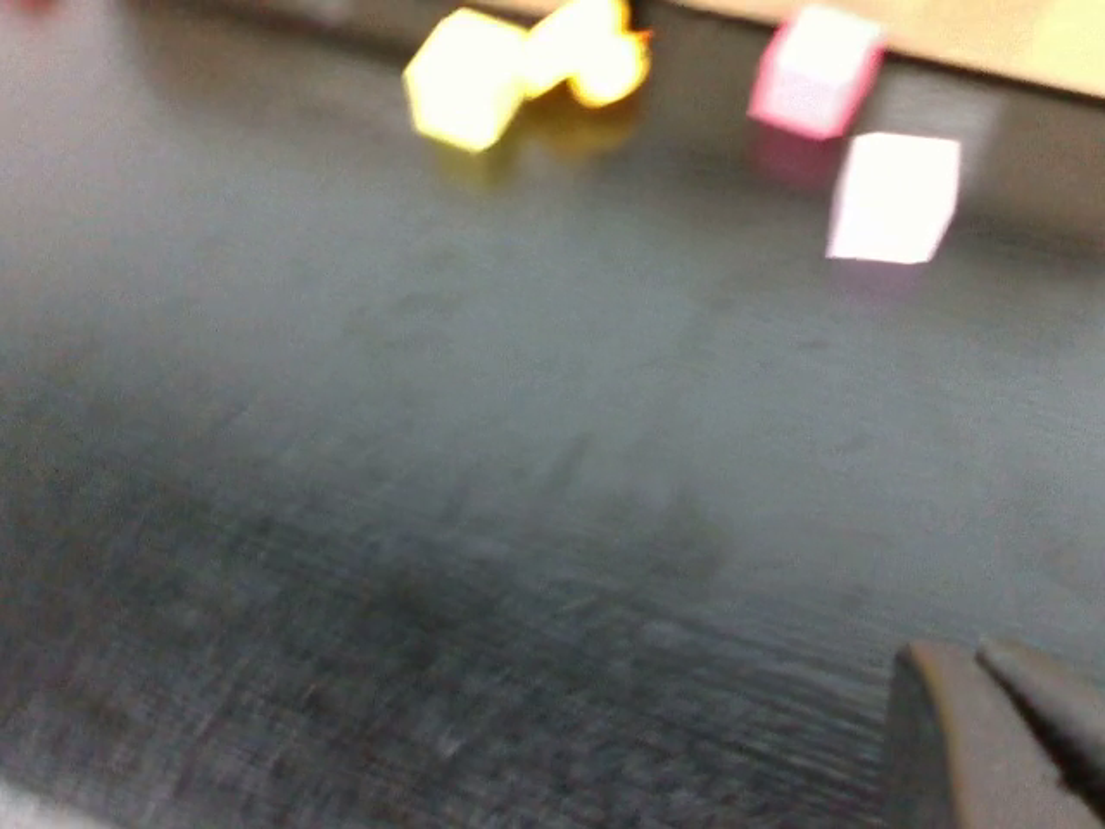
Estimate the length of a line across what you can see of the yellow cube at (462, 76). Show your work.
True size ~ 5.7 cm
Opposite edges: (412, 58), (522, 99)
Size in pixels = sqrt((522 - 412)**2 + (99 - 58)**2) = 117 px
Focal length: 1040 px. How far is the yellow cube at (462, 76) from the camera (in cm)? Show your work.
Depth = focal length * true size / size in pixels = 1040 * 5.7 / 117 = 50.7 cm
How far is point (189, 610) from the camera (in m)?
0.40
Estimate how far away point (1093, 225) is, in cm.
46.9
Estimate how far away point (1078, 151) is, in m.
0.49
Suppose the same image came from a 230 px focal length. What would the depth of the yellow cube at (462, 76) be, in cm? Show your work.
Depth = focal length * true size / size in pixels = 230 * 5.7 / 117 = 11.2 cm
